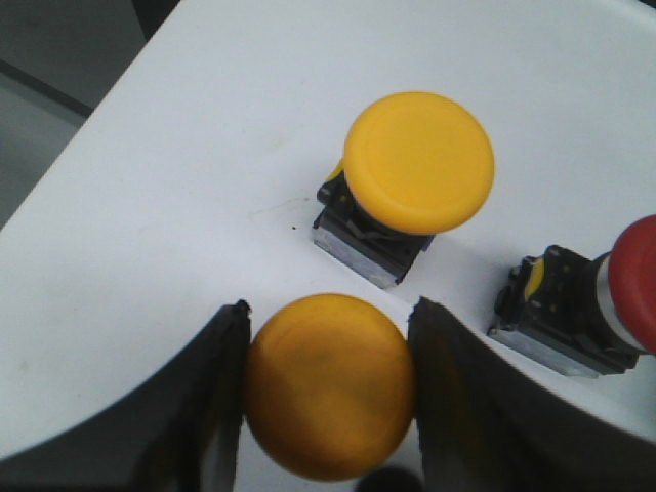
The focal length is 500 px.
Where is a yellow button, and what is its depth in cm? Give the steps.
Location: (417, 161)
Endpoints: (343, 163), (493, 163)
Size in the image = 493 - 343 = 150 px
Physical size ≈ 3.8 cm
Distance from the camera = focal length · physical size / size in the image = 500 · 3.8 / 150 = 12.7 cm
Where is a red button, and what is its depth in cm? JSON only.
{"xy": [631, 265], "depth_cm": 12.3}
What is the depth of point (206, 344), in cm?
9.8
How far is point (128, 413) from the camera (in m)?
0.074
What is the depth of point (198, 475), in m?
0.077
